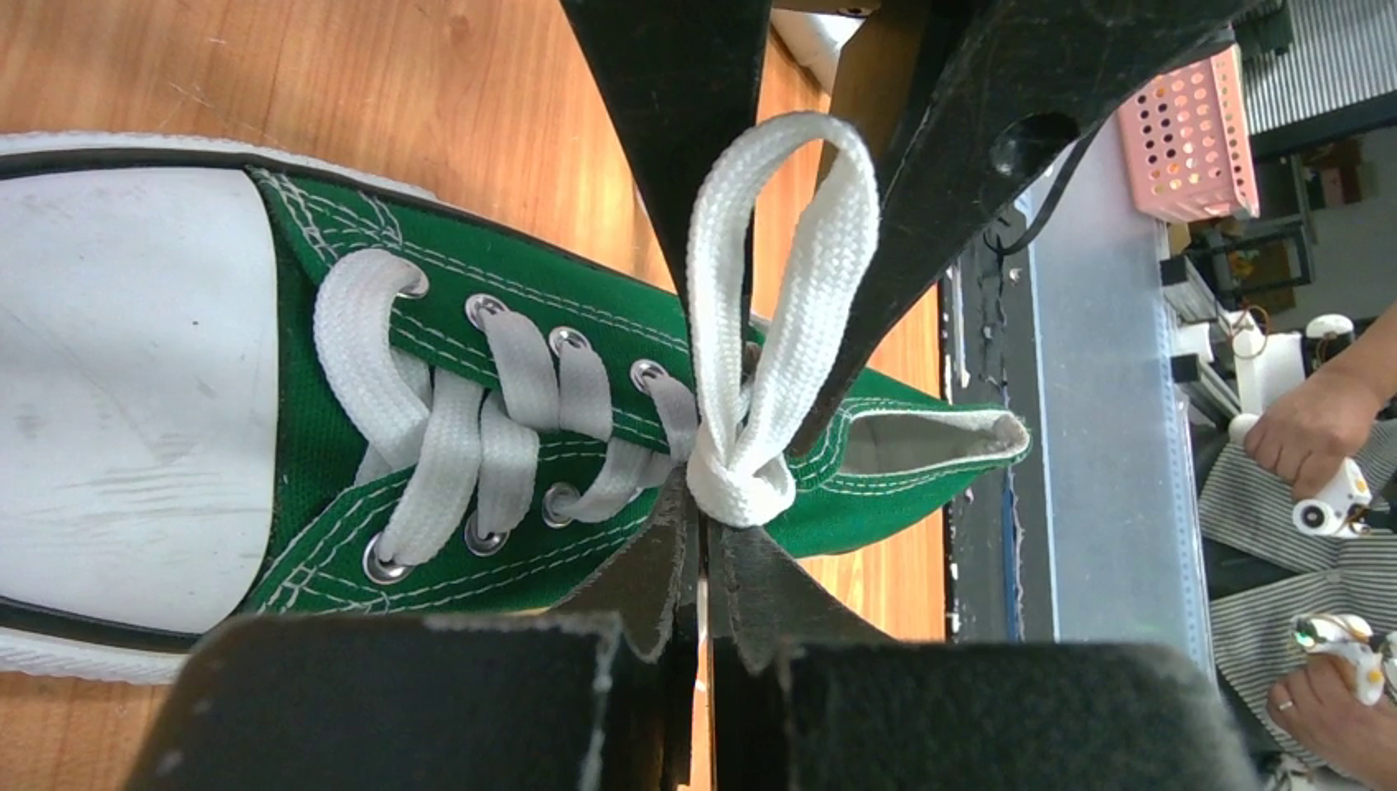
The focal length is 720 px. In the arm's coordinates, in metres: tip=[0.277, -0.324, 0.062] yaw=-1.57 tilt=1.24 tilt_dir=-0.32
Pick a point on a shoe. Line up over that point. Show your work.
Shoe: at (239, 470)
Spot straight below the gripper: (561, 500)
Error right in the picture ≈ -0.082 m
Error up in the picture ≈ -0.004 m
Picture right, in the arm's axes = (cos(yaw), sin(yaw)) = (cos(-1.57), sin(-1.57)) = (0.001, -1.000)
Picture up, in the arm's axes = (-sin(yaw), cos(yaw)) = (1.000, 0.001)
Move = error right · picture right + error up · picture up = -0.082 · (0.001, -1.000) + (-0.004) · (1.000, 0.001) = (-0.004, 0.082) m
Goal = tip + move = (0.277, -0.324) + (-0.004, 0.082) = (0.273, -0.242) m
Length of the move = √((-0.004)² + 0.082²) = 0.082 m
Lined up to begin with (within 0.02 m)? 0.082 ≥ 0.02, so no
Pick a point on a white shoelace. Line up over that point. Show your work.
White shoelace: at (434, 424)
Spot straight below the gripper: (561, 500)
Error right in the picture ≈ -0.056 m
Error up in the picture ≈ 0.006 m
Picture right, in the arm's axes = (cos(yaw), sin(yaw)) = (cos(-1.57), sin(-1.57)) = (0.001, -1.000)
Picture up, in the arm's axes = (-sin(yaw), cos(yaw)) = (1.000, 0.001)
Move = error right · picture right + error up · picture up = -0.056 · (0.001, -1.000) + 0.006 · (1.000, 0.001) = (0.006, 0.056) m
Goal = tip + move = (0.277, -0.324) + (0.006, 0.056) = (0.283, -0.268) m
Length of the move = √(0.006² + 0.056²) = 0.056 m
Lined up to begin with (within 0.02 m)? 0.056 ≥ 0.02, so no
